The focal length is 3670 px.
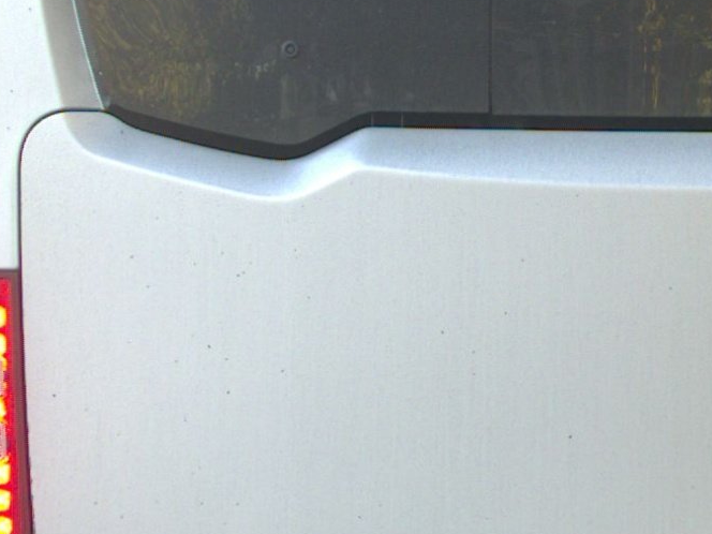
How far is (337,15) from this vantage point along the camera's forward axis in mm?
5732

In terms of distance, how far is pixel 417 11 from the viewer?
5.74 m

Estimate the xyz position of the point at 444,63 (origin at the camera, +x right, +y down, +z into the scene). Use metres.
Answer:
(0.14, -0.31, 5.72)

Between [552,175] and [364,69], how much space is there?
1.11ft

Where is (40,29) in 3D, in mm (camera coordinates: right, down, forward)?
(-495, -370, 5789)

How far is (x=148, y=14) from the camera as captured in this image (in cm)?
572

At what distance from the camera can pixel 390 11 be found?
18.8 feet

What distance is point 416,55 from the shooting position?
5.72 m

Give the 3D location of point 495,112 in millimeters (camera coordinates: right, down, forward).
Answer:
(220, -241, 5763)

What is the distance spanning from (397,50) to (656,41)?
1.33 ft

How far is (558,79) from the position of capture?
5784 mm

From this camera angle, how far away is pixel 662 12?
5.76 meters

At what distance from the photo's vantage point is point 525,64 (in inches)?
225

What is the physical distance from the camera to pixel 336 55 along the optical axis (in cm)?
573
